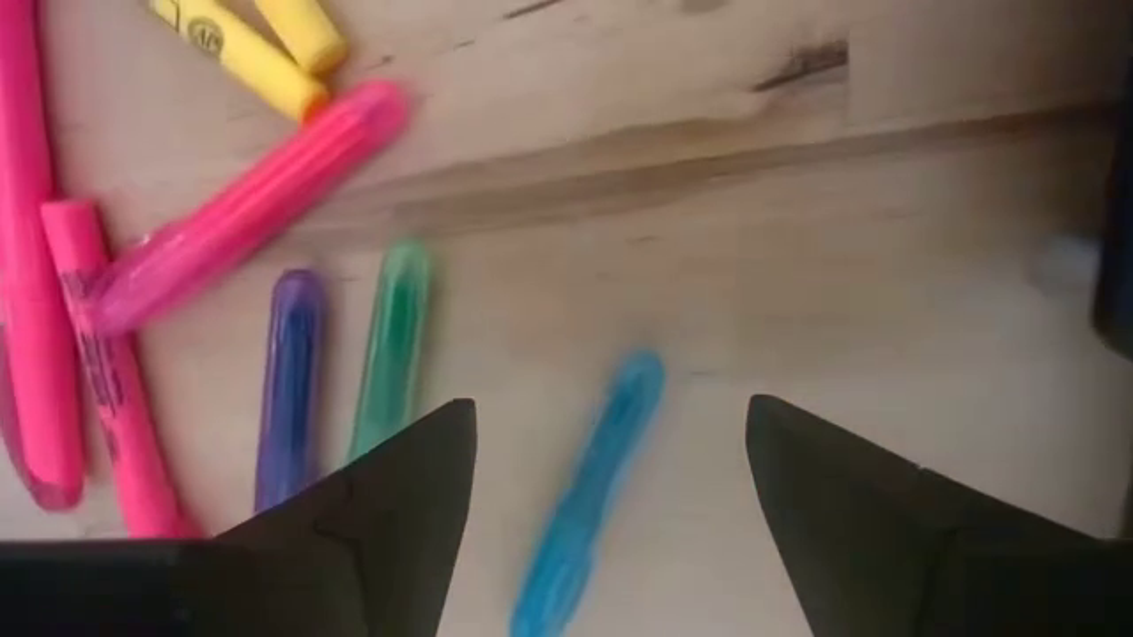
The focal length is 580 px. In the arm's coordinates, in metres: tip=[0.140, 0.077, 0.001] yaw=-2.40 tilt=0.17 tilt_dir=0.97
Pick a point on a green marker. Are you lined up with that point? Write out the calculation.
Green marker: at (386, 395)
Going straight down, the gripper lands at: (621, 384)
Offset right in the picture ≈ -0.051 m
Offset up in the picture ≈ -0.005 m
Picture right, in the arm's axes = (cos(yaw), sin(yaw)) = (cos(-2.40), sin(-2.40)) = (-0.737, -0.675)
Picture up, in the arm's axes = (-sin(yaw), cos(yaw)) = (0.675, -0.737)
Move = offset right · picture right + offset up · picture up = -0.051 · (-0.737, -0.675) + (-0.005) · (0.675, -0.737) = (0.034, 0.038) m
Goal = tip + move = (0.140, 0.077) + (0.034, 0.038) = (0.174, 0.115) m
Distance to move = √(0.034² + 0.038²) = 0.051 m
Lined up (within 0.02 m)? 0.051 ≥ 0.02, so no
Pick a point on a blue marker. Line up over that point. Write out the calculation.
Blue marker: at (556, 575)
Going straight down, the gripper lands at: (621, 384)
Offset right in the picture ≈ -0.013 m
Offset up in the picture ≈ -0.054 m
Picture right, in the arm's axes = (cos(yaw), sin(yaw)) = (cos(-2.40), sin(-2.40)) = (-0.737, -0.675)
Picture up, in the arm's axes = (-sin(yaw), cos(yaw)) = (0.675, -0.737)
Move = offset right · picture right + offset up · picture up = -0.013 · (-0.737, -0.675) + (-0.054) · (0.675, -0.737) = (-0.027, 0.049) m
Goal = tip + move = (0.140, 0.077) + (-0.027, 0.049) = (0.113, 0.126) m
Distance to move = √((-0.027)² + 0.049²) = 0.056 m
Lined up before moving (within 0.02 m)? 0.056 ≥ 0.02, so no
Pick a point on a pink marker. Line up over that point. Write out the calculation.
Pink marker: at (206, 241)
Going straight down, the gripper lands at: (621, 384)
Offset right in the picture ≈ -0.087 m
Offset up in the picture ≈ 0.028 m
Picture right, in the arm's axes = (cos(yaw), sin(yaw)) = (cos(-2.40), sin(-2.40)) = (-0.737, -0.675)
Picture up, in the arm's axes = (-sin(yaw), cos(yaw)) = (0.675, -0.737)
Move = offset right · picture right + offset up · picture up = -0.087 · (-0.737, -0.675) + 0.028 · (0.675, -0.737) = (0.083, 0.038) m
Goal = tip + move = (0.140, 0.077) + (0.083, 0.038) = (0.223, 0.115) m
Distance to move = √(0.083² + 0.038²) = 0.091 m
Lined up before moving (within 0.02 m)? 0.091 ≥ 0.02, so no
